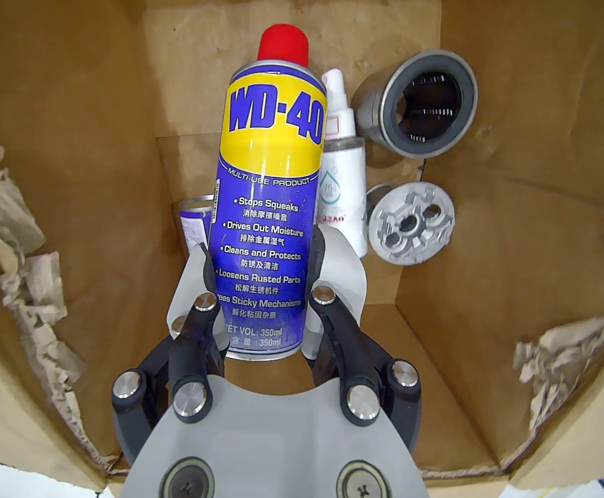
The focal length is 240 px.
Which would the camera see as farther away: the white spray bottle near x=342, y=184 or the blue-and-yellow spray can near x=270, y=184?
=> white spray bottle
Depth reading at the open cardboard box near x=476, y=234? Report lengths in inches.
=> 5.7
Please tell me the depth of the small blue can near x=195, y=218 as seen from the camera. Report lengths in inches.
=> 6.5
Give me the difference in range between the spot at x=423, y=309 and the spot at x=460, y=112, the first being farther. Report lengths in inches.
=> 3.4
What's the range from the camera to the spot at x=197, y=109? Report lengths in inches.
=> 6.8
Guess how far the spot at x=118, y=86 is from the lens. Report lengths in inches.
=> 5.3
